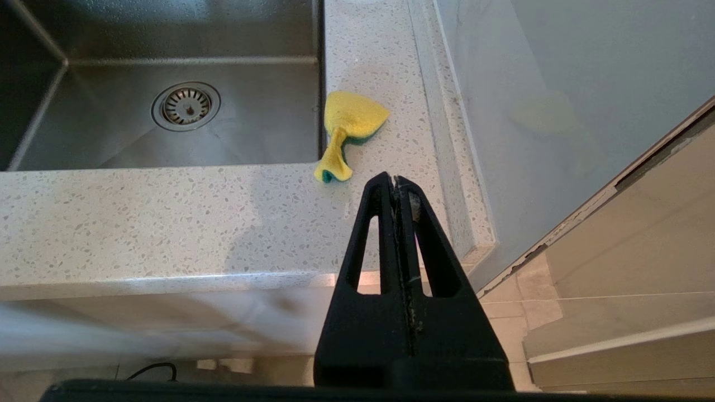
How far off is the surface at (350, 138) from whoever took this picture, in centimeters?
Roughly 29.3 cm
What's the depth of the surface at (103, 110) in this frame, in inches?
Roughly 23.4 in
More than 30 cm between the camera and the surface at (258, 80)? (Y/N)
Y
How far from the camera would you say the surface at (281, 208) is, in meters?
Roughly 0.249 m
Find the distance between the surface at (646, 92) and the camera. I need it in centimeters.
Roughly 12.0 cm
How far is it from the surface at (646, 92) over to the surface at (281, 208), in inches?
Roughly 8.0 in
